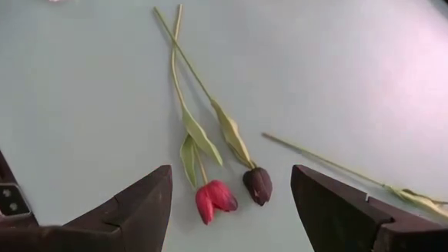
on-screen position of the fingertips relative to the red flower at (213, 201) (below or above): Above
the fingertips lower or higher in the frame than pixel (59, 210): Higher
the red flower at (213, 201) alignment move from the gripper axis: Left by 0.5 inches / down by 5.0 inches
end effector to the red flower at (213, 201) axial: 6.2 inches
